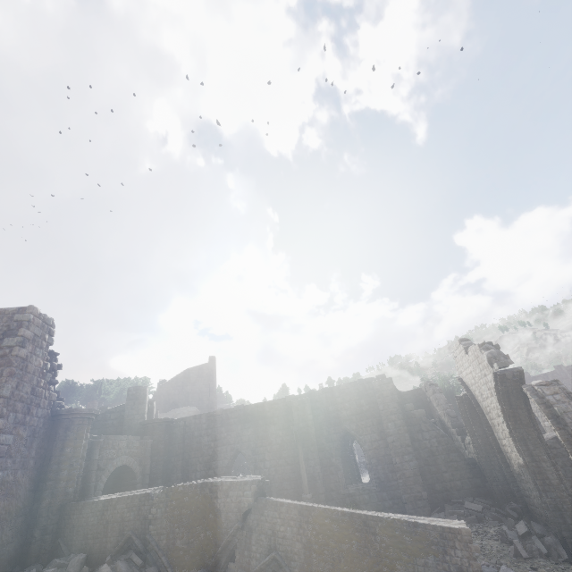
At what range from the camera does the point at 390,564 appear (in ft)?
25.5

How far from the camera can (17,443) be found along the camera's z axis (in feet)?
39.3

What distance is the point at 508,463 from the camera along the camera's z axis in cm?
1223

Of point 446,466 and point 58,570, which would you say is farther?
point 446,466

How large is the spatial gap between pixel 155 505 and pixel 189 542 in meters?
1.97

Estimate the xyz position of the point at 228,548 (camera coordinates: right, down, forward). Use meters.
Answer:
(-1.88, 8.55, 9.32)

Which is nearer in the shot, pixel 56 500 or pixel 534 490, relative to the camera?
pixel 534 490

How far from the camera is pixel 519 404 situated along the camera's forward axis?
1052 centimetres

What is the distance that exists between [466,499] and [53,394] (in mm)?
21924

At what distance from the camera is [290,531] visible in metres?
8.91

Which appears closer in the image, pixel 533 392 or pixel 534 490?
pixel 533 392

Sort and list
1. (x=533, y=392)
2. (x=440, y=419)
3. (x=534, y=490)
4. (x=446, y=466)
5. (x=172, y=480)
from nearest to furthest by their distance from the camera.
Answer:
(x=533, y=392), (x=534, y=490), (x=446, y=466), (x=172, y=480), (x=440, y=419)

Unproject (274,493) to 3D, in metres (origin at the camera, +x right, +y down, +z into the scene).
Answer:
(-0.69, 12.86, 17.70)

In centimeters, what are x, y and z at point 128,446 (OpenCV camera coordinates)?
(-981, 997, 1778)

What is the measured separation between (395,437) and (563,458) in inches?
324

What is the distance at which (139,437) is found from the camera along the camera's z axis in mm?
18906

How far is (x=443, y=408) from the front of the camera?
2142 cm

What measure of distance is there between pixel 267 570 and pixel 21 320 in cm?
1416

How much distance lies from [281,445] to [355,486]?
4960 millimetres

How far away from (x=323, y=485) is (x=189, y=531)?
986cm

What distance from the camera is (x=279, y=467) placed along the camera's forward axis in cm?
1830

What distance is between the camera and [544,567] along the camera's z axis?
8789 mm

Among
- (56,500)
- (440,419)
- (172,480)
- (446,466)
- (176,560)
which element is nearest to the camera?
(176,560)
